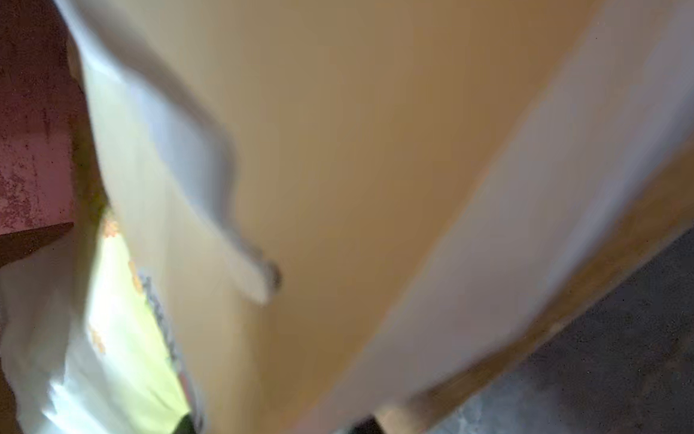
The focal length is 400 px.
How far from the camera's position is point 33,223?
0.37m

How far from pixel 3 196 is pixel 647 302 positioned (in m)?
0.46

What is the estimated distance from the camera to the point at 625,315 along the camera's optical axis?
0.287ft

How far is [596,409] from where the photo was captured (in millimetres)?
95

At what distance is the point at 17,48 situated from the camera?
281mm

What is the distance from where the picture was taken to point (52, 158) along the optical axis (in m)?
0.34

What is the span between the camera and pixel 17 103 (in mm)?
299

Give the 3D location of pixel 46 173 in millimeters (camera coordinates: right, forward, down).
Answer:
(-296, 348, -39)

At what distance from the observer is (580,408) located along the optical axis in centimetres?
9.7

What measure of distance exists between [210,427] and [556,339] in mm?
74

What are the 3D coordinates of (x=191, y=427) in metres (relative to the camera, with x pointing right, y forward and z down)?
(-0.033, 0.081, 0.041)

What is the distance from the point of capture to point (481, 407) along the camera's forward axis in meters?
0.12
